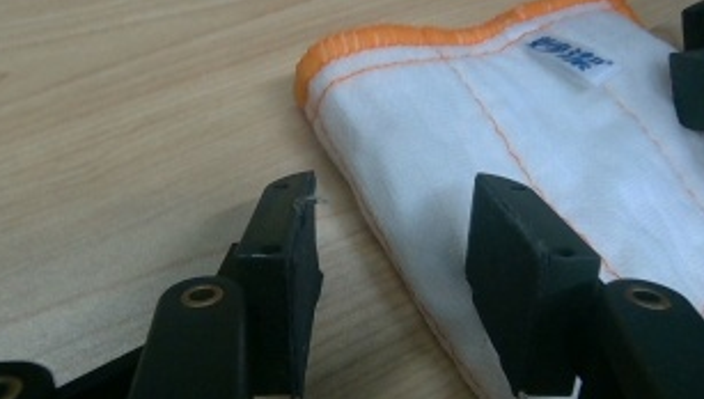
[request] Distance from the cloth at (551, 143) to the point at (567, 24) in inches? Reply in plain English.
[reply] Approximately 2.5 inches.
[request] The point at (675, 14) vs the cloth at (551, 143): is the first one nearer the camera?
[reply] No
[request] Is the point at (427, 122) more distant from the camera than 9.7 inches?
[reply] No
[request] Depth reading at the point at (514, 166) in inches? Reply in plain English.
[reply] Estimated at 4.3 inches.
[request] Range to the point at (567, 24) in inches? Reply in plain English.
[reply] Around 6.3 inches.
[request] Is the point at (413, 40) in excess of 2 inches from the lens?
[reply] Yes
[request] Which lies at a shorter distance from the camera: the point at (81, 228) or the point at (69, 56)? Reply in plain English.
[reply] The point at (81, 228), I think.
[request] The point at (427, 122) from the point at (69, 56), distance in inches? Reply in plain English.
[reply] Around 3.7 inches.
